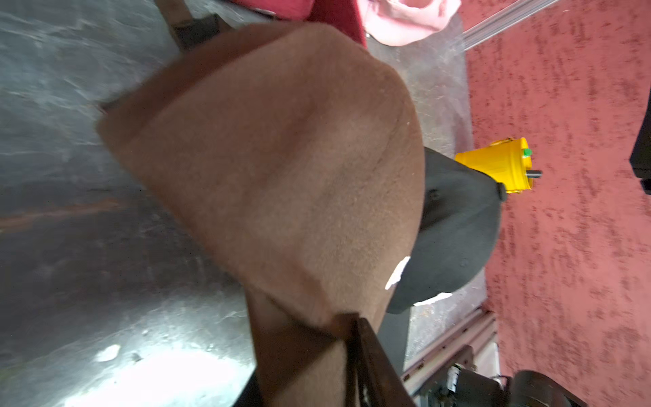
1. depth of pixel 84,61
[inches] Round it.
5
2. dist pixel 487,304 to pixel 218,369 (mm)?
708
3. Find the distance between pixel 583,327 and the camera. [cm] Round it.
49
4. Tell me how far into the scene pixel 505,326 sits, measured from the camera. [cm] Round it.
58
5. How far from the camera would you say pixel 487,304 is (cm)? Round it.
62
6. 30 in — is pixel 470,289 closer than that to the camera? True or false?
true
